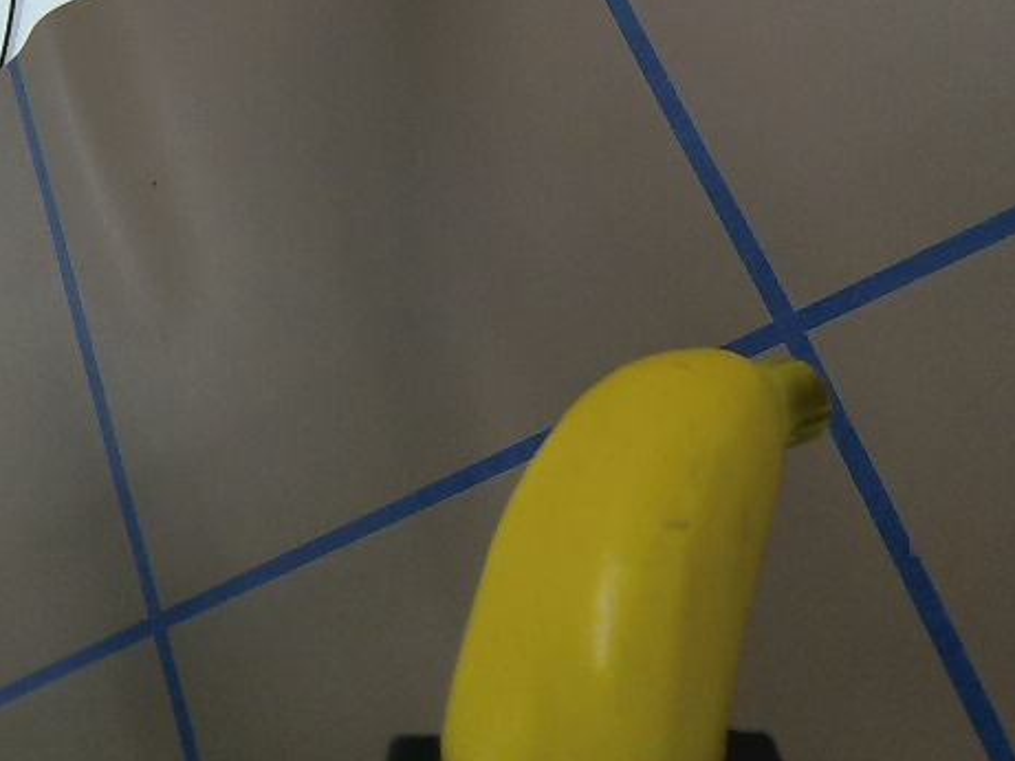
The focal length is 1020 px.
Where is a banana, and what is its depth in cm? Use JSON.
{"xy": [602, 645], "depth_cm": 13.4}
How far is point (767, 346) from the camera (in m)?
0.45
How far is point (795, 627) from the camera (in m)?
0.43
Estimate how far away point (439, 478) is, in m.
0.52
